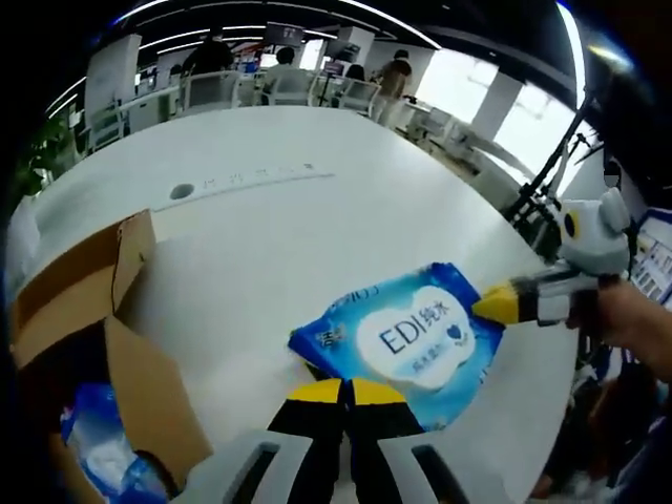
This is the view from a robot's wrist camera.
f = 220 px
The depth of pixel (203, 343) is 146 mm.
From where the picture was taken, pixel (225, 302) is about 173 mm away.
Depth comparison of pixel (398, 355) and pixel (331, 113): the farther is pixel (331, 113).
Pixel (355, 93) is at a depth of 2060 mm.
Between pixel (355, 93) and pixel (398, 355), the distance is 2999 mm.
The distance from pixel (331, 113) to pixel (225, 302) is 812 mm.
